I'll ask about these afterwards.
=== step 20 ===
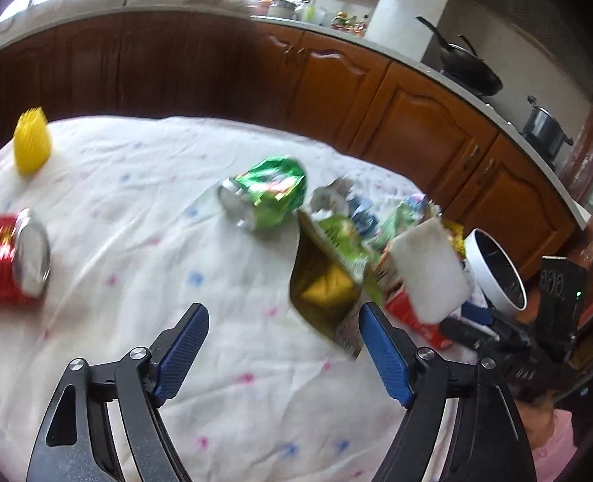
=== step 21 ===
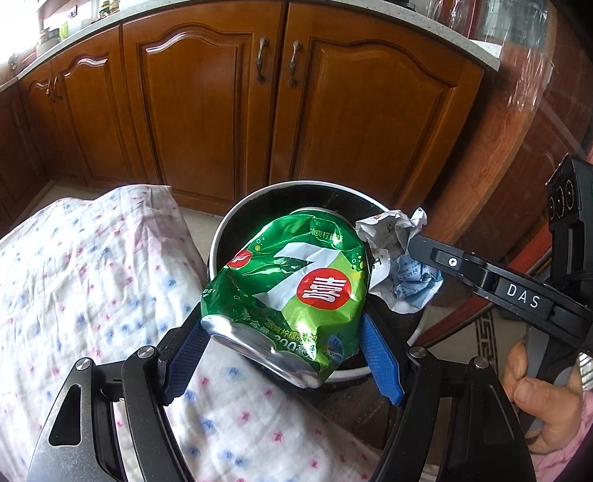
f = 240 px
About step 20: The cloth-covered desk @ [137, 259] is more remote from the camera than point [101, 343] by 51mm.
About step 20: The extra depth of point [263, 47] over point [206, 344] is 819mm.
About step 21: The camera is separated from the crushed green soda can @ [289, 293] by 104mm.
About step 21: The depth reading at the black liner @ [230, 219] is 212mm.
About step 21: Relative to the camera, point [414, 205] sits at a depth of 640mm.
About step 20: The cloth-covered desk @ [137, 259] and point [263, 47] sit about 1320mm from each other.
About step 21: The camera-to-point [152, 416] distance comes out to 41mm.
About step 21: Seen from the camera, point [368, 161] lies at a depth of 573mm.
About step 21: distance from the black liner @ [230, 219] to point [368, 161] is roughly 474mm
